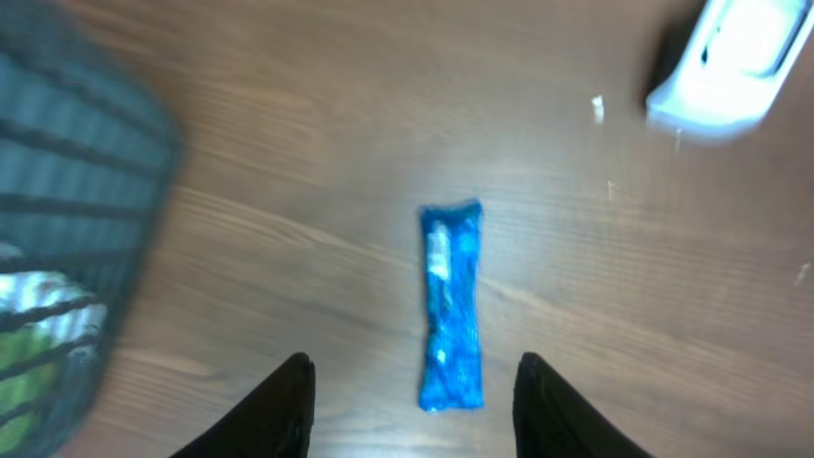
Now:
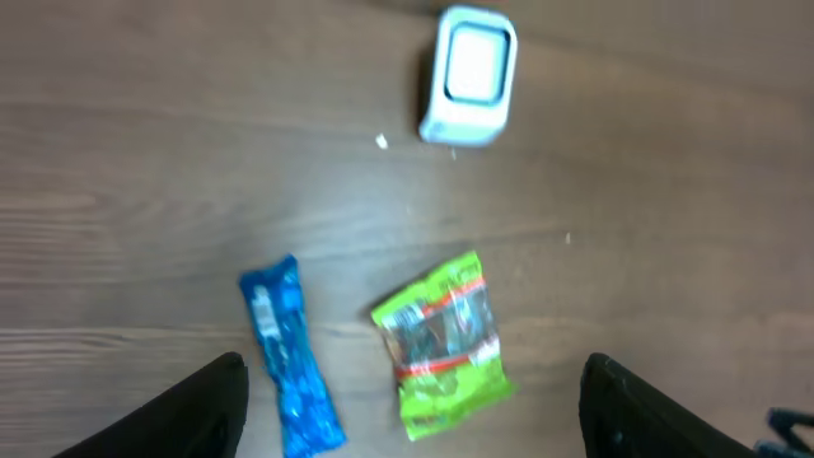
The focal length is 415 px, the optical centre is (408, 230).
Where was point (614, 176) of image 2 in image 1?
out of view
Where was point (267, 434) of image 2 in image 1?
[402, 370]
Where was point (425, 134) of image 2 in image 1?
[653, 106]
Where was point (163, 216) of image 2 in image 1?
[366, 133]
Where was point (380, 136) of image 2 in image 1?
[598, 99]
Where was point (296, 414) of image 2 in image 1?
[444, 360]
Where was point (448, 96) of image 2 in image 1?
[704, 60]
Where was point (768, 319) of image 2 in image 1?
out of view
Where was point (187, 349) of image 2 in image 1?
[357, 264]
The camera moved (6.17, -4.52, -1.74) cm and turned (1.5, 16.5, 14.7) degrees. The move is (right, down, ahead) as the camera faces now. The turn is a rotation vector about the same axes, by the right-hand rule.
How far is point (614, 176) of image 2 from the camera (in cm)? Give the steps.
In image 1: out of view, so can't triangulate
Depth by eye: about 57.5 cm
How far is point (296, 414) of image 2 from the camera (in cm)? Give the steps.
In image 1: (444, 360)
Lens distortion: small
With the camera's turn undone = (444, 360) rotated by (-1.5, -16.5, -14.7) degrees = (359, 375)
Disparity in x = 359 - 296 = 63 px
Pixels from centre = 359 - 408 = -49 px
Depth = (focal length * move right - pixels from centre * move ahead) / disparity = (415 * 6.17 - (-49) * (-1.74)) / 63 = (2560.55 - 85.26) / 63 = 2475.29 / 63 = 39.3 cm
